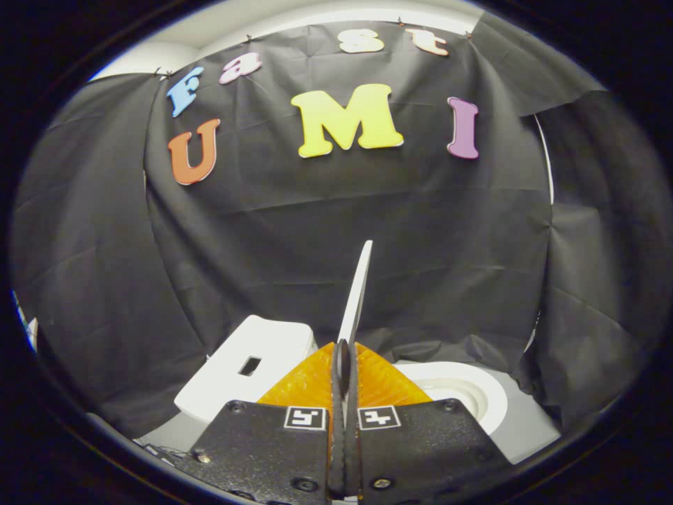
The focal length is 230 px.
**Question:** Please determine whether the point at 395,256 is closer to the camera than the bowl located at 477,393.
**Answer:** Nope.

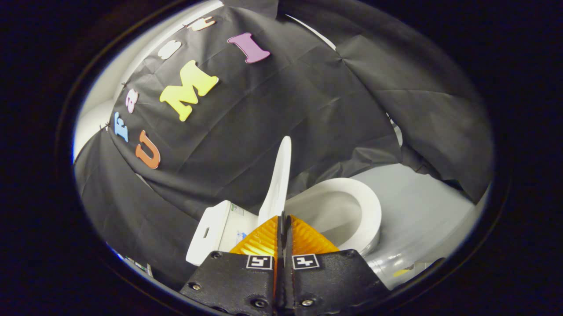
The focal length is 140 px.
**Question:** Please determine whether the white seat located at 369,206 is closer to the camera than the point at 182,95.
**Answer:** Yep.

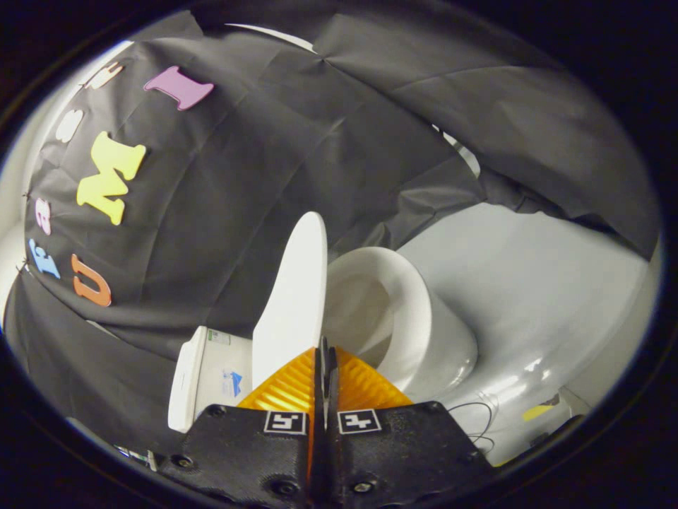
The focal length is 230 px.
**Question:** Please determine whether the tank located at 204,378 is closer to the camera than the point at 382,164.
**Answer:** Yep.

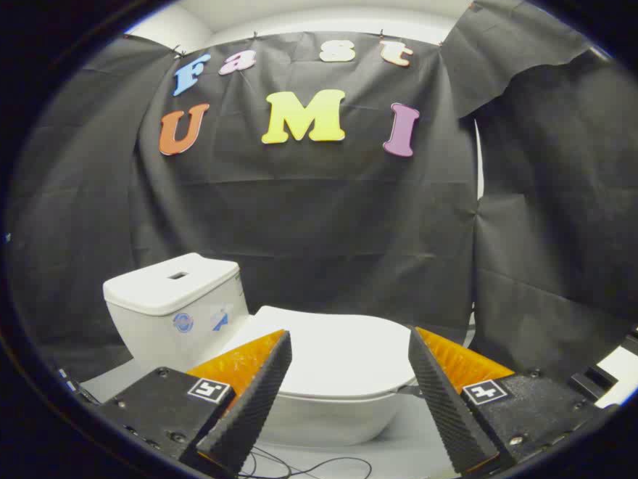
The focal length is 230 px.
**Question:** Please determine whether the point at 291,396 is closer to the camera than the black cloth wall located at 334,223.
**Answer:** Yep.

